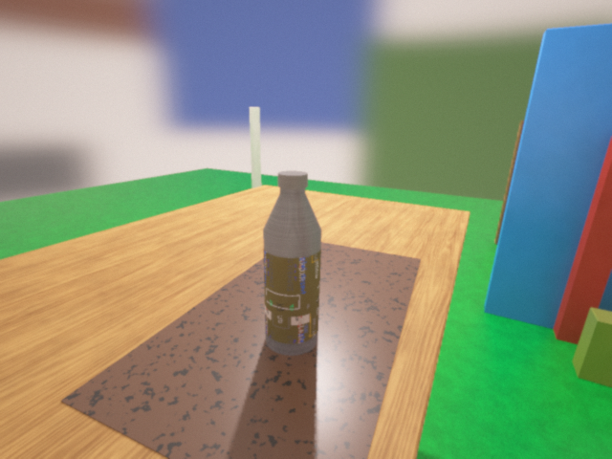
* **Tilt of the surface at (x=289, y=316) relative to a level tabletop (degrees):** 90°
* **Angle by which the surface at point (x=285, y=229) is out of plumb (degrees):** 25°
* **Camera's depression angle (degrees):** 19°
